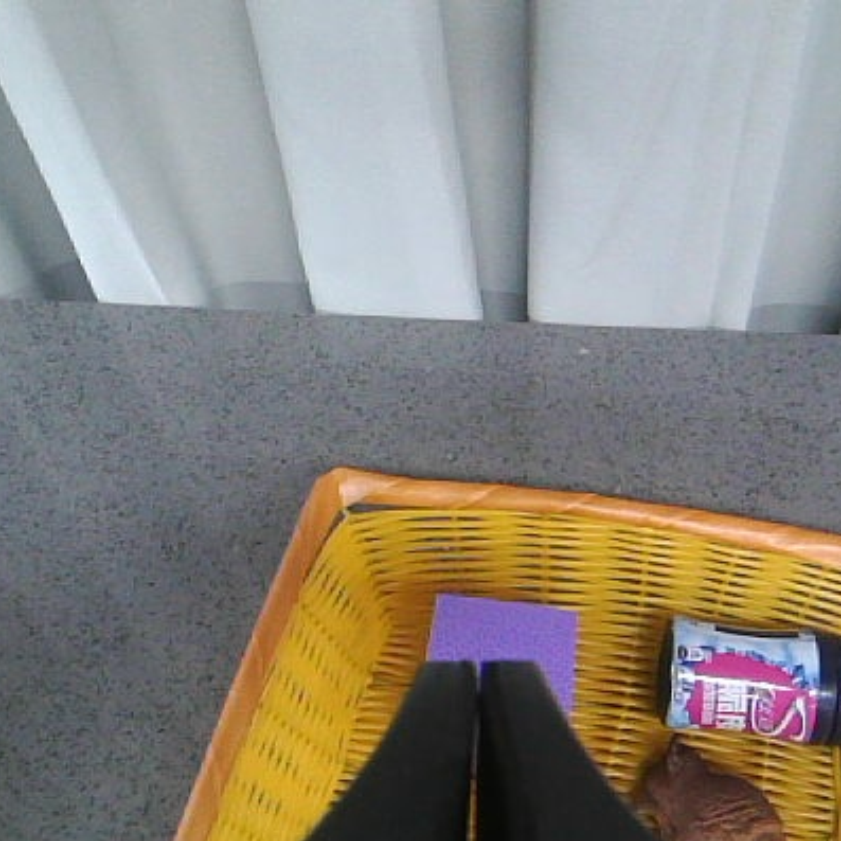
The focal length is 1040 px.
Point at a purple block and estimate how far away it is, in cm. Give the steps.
Position in the image: (475, 630)
Endpoints: (430, 639), (574, 662)
Size in the image = sqrt((574 - 430)^2 + (662 - 639)^2) = 146 px
Physical size: about 5.9 cm
Distance from the camera = focal length * physical size / size in the image = 1040 * 5.9 / 146 = 42.0 cm
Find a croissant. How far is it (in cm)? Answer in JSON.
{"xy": [725, 831], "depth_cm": 41.0}
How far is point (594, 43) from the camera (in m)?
0.456
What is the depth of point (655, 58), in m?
0.457
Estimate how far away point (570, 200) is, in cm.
52.7
